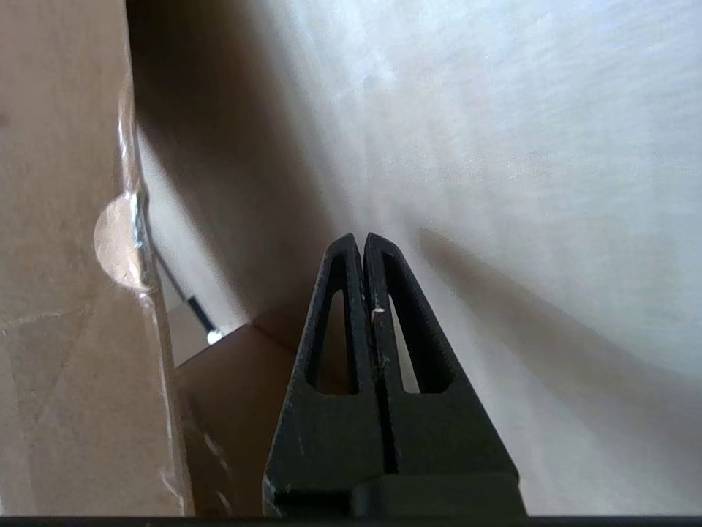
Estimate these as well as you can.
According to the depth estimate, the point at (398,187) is 5.9 inches from the camera.
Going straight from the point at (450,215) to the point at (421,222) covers 0.5 inches.
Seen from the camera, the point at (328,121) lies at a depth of 6.2 inches.
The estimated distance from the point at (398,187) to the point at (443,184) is 0.7 inches.
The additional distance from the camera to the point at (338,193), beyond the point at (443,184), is 1.8 inches.
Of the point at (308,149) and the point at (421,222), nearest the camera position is the point at (421,222).
